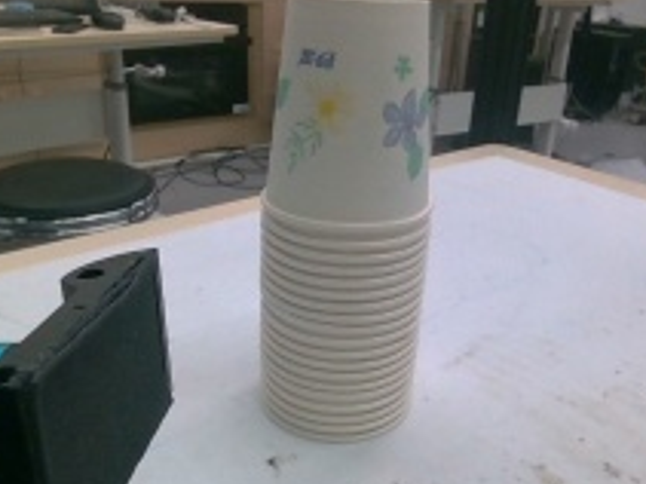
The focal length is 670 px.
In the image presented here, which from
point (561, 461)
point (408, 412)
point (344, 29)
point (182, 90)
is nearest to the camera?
point (344, 29)

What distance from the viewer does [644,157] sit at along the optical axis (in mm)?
3185

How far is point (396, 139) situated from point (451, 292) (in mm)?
202

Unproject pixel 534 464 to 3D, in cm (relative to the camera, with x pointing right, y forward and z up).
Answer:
(9.2, 27.9, -9.6)

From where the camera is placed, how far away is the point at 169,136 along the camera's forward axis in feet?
9.106

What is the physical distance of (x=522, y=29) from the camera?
4.667 ft

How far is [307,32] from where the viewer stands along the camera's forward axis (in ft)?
0.782

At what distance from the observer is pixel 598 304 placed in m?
0.416

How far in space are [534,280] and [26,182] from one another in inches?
40.46

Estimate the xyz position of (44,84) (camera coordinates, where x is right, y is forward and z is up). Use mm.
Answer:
(-837, 2078, 473)

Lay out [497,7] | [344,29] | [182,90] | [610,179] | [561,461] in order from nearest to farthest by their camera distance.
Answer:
[344,29] → [561,461] → [610,179] → [497,7] → [182,90]

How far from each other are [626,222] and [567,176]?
0.189 m

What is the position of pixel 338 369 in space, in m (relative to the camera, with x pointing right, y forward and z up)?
(0.007, 0.275, -0.053)

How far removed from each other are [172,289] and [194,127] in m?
2.501

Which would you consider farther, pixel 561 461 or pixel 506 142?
pixel 506 142

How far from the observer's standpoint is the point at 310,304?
0.872 ft

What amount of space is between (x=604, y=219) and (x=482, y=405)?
0.314m

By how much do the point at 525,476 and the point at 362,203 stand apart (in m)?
0.136

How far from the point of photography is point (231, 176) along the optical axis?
103.66 inches

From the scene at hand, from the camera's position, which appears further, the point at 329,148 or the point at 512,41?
the point at 512,41

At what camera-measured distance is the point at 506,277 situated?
448 millimetres

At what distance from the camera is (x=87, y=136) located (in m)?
1.958
